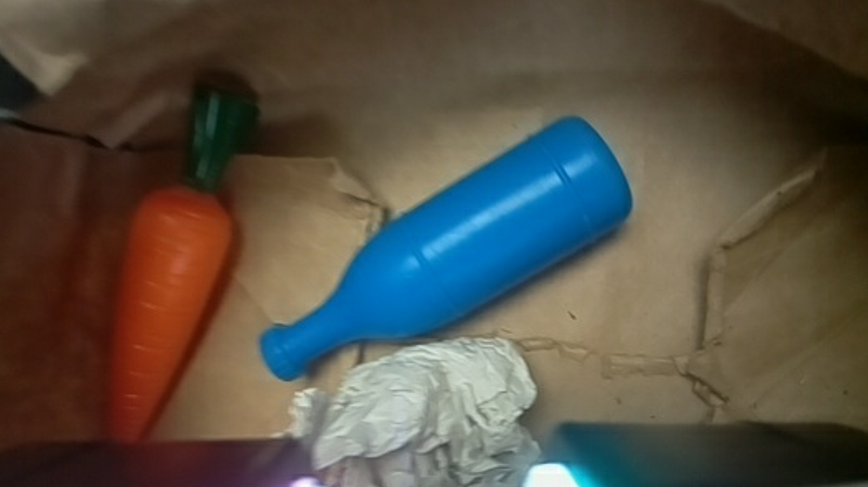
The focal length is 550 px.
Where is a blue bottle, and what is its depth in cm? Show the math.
Pixel: (548, 197)
Endpoints: (268, 365), (614, 158)
Size in pixels = sqrt((614 - 268)**2 + (365 - 158)**2) = 403 px
Physical size ~ 11.0 cm
Depth = focal length * physical size / size in pixels = 550 * 11.0 / 403 = 15.0 cm
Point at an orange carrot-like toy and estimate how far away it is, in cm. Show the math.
Pixel: (181, 238)
Endpoints: (128, 246), (217, 278)
Size in pixels = sqrt((217 - 128)**2 + (278 - 246)**2) = 95 px
Physical size ~ 2.8 cm
Depth = focal length * physical size / size in pixels = 550 * 2.8 / 95 = 16.2 cm
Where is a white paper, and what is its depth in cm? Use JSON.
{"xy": [422, 466], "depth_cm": 13.7}
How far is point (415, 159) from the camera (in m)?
0.17
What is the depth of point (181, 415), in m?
0.19
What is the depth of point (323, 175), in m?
0.17
